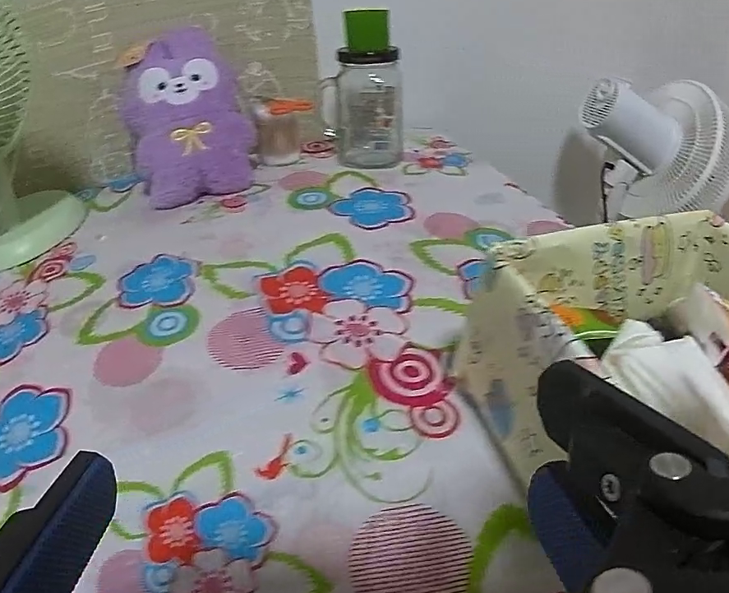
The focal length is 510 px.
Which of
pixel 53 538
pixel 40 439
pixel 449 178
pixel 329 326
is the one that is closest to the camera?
pixel 53 538

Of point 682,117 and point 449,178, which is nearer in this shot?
point 449,178

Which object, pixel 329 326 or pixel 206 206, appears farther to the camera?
pixel 206 206

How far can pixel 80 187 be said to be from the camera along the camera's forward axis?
1.989 ft

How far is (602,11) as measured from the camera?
728mm

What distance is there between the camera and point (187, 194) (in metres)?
0.526

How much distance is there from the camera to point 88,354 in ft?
1.090

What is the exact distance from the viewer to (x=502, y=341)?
0.770 feet

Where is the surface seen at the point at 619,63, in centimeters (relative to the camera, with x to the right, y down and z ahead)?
(48.8, -43.7, 79.7)

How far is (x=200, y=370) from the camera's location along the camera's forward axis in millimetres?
320

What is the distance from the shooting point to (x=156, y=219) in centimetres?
50.7

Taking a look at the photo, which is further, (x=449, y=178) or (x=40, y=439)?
(x=449, y=178)

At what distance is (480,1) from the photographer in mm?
659

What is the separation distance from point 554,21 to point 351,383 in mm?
730

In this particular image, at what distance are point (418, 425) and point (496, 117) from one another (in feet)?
2.125

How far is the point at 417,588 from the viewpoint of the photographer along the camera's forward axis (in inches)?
7.93

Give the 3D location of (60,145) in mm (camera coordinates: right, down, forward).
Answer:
(-399, -206, 564)

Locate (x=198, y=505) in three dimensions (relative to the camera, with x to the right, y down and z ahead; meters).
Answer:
(-0.085, 0.108, 0.237)

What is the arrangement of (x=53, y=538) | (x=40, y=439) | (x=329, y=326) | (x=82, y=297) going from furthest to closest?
(x=82, y=297), (x=329, y=326), (x=40, y=439), (x=53, y=538)

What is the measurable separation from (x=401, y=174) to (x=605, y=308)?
1.115 ft

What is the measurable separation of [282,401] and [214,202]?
1.010 ft

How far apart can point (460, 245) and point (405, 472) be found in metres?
0.240

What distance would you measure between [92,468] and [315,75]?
652mm
